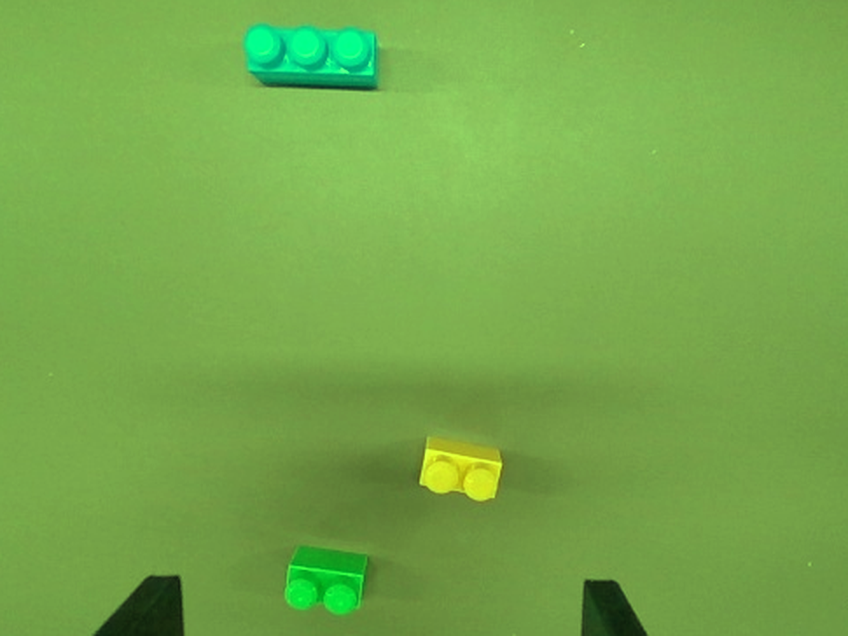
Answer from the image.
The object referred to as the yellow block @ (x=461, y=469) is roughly 6.2 centimetres long.
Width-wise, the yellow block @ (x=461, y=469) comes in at 4.3 centimetres.
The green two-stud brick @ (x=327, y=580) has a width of 6.3 centimetres.
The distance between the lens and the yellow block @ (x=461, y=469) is 53.9 centimetres.
